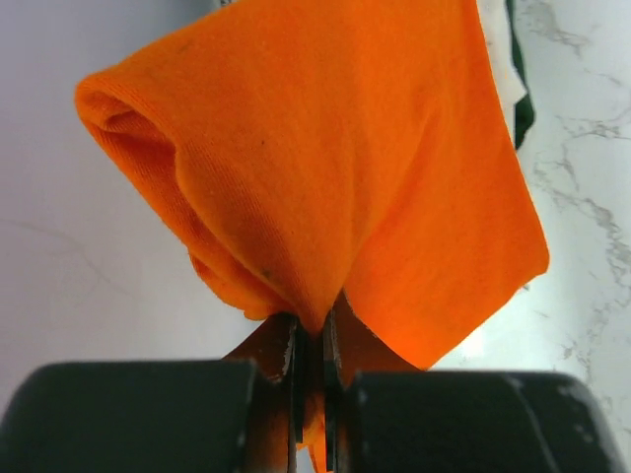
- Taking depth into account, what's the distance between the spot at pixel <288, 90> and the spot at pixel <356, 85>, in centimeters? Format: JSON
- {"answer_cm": 3.1}
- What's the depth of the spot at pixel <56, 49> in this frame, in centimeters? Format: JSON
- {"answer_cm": 23.5}
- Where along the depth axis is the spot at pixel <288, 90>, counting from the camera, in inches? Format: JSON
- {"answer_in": 4.1}
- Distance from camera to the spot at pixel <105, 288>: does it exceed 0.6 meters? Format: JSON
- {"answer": false}
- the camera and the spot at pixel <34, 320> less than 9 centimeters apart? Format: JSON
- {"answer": false}
